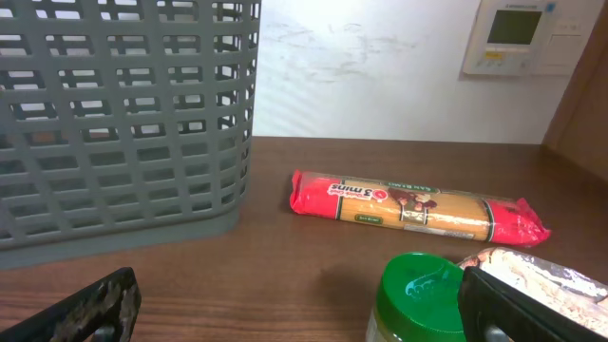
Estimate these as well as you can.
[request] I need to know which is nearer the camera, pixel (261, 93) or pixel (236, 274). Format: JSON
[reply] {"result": "pixel (236, 274)"}
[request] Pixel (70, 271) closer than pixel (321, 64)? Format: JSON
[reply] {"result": true}
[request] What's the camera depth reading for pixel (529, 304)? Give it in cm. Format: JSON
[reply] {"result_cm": 7.0}
